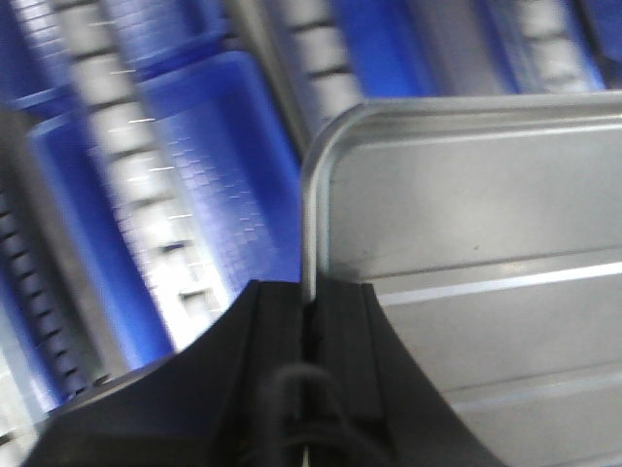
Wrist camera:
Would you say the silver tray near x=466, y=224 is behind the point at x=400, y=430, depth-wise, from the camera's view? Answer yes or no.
Yes.

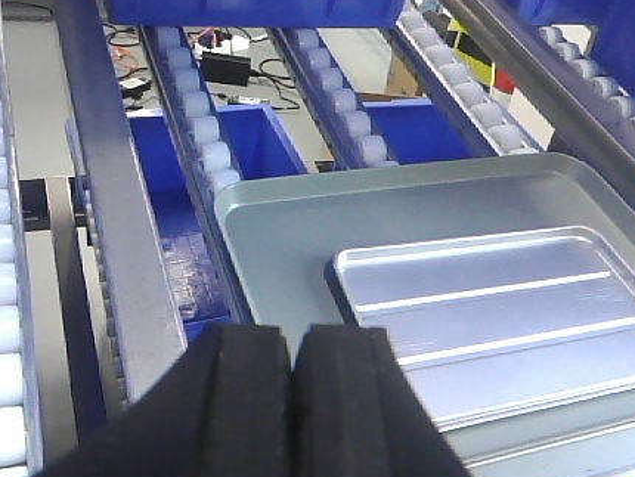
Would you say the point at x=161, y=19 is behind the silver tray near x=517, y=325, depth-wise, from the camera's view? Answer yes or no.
Yes.

